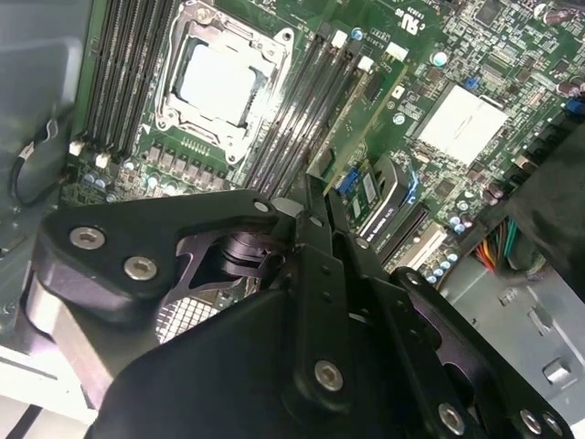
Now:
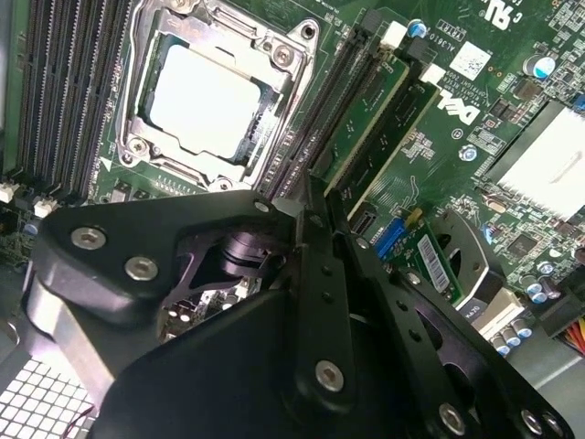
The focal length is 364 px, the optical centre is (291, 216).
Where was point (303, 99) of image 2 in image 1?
[284, 81]
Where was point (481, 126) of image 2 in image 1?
[406, 99]
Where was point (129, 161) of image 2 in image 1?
[163, 126]
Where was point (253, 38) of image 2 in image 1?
[251, 40]
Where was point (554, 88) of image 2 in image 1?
[452, 73]
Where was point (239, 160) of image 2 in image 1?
[241, 124]
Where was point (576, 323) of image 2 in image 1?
[481, 242]
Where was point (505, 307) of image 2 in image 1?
[433, 234]
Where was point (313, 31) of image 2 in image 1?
[289, 35]
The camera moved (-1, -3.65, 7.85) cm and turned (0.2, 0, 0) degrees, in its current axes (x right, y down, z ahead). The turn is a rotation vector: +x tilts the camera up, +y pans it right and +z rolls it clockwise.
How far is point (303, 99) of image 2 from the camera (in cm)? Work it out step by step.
Same point in image 1: (284, 81)
Lens distortion: small
Corrected for the turn = (284, 81) rotated by (-0.2, 0, 0) degrees = (284, 82)
Parallax in x = 284 - 303 = -19 px
Pixels from centre = 284 - 291 = -7 px
Depth = (focal length · move right - pixels from centre · move ahead) / parallax = (364 · (-1) - (-7) · 7.85) / (-19) = (-364 - (-54.95)) / (-19) = -309.05 / (-19) = 16.3 cm
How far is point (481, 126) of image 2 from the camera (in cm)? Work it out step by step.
Same point in image 1: (406, 99)
Lens distortion: small
Corrected for the turn = (406, 99) rotated by (-0.2, 0, 0) degrees = (406, 100)
Parallax in x = 406 - 481 = -75 px
Pixels from centre = 406 - 291 = 115 px
Depth = (focal length · move right - pixels from centre · move ahead) / parallax = (364 · (-1) - 115 · 7.85) / (-75) = (-364 - 902.75) / (-75) = -1266.75 / (-75) = 16.9 cm
